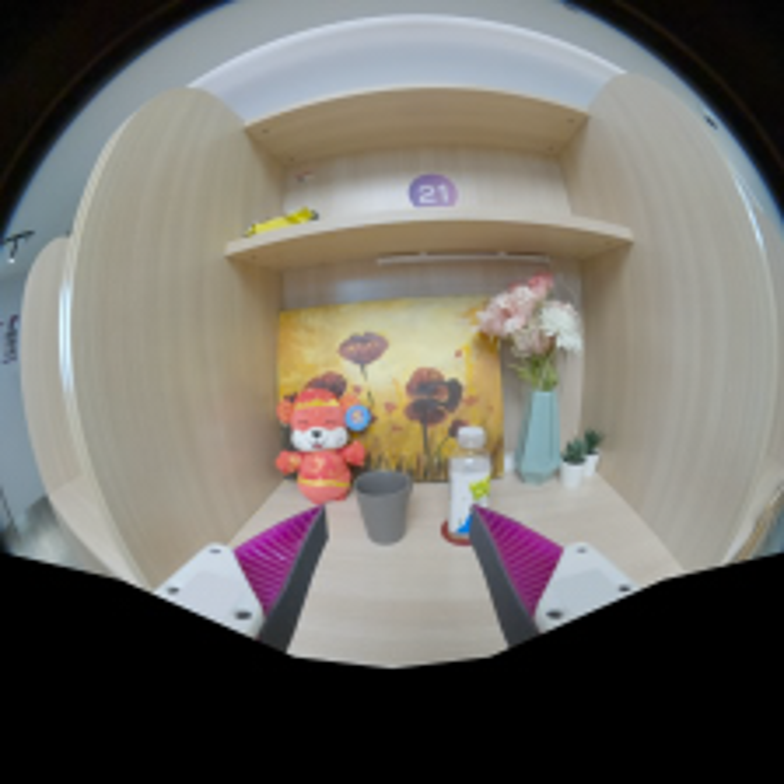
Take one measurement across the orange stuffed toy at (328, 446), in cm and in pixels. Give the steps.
Real span ≈ 13.1 cm
Edges: (295, 446), (362, 446)
Span in pixels = 362 - 295 = 67 px
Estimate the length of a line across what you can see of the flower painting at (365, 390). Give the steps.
Real span ≈ 48.5 cm
Edges: (281, 390), (498, 390)
Span in pixels = 498 - 281 = 217 px
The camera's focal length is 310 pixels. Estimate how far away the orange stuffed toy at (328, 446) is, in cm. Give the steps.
Distance = focal length × real span / span in pixels = 310 × 13.1 / 67 = 60.6 cm
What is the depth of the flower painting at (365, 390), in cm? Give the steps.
Distance = focal length × real span / span in pixels = 310 × 48.5 / 217 = 69.3 cm
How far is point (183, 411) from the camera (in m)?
0.37
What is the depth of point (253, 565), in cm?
9.4
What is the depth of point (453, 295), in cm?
66.7
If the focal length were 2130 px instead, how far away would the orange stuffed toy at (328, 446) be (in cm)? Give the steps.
Distance = focal length × real span / span in pixels = 2130 × 13.1 / 67 = 416.5 cm
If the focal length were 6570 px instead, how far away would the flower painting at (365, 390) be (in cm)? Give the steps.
Distance = focal length × real span / span in pixels = 6570 × 48.5 / 217 = 1468.4 cm
